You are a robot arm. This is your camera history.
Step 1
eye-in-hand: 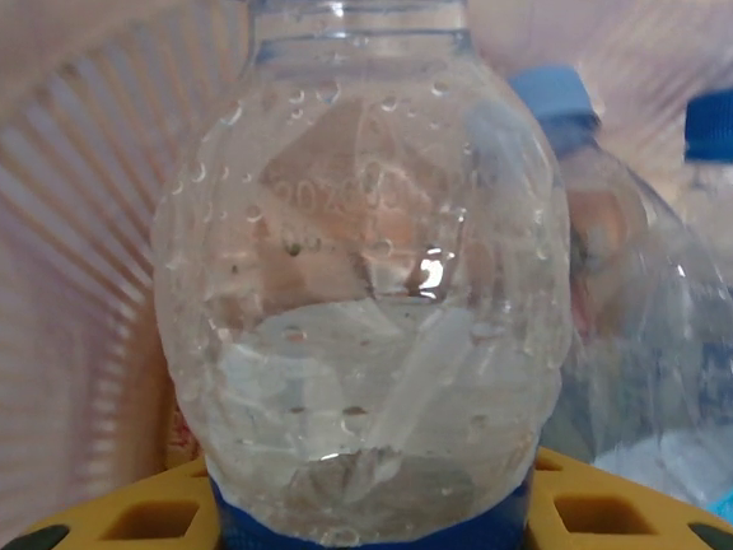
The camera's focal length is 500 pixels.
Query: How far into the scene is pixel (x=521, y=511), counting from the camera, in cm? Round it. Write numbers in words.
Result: six centimetres
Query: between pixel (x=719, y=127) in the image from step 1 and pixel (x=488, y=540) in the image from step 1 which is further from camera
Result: pixel (x=719, y=127) in the image from step 1
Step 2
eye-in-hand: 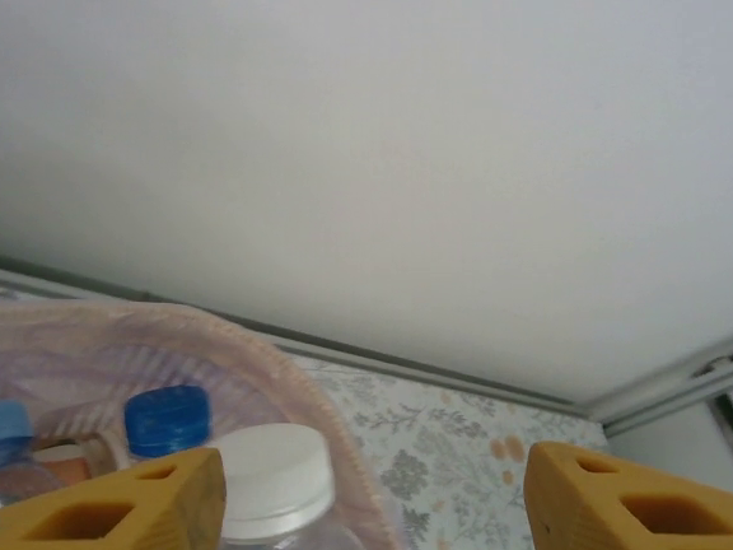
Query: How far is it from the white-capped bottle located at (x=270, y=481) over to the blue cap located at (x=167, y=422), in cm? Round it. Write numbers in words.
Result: seven centimetres
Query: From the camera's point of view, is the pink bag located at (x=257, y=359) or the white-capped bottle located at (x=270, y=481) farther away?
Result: the pink bag
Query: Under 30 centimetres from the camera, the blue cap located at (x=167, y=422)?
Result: yes
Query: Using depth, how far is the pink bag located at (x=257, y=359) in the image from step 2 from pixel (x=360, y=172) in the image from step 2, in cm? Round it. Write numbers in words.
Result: twenty-nine centimetres
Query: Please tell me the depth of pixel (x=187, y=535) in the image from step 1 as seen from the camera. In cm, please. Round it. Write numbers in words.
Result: six centimetres
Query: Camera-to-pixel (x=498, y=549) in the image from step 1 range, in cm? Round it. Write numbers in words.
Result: six centimetres
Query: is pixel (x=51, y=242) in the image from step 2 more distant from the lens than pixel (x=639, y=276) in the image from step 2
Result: no
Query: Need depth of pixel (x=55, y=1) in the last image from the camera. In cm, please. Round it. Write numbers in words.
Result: thirty-two centimetres
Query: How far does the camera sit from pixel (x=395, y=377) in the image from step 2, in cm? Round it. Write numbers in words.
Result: sixty-six centimetres
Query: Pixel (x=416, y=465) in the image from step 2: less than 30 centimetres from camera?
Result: no
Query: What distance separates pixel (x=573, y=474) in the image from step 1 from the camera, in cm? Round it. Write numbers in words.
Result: eight centimetres
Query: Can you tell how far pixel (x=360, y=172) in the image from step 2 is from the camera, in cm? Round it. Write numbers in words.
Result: forty-five centimetres
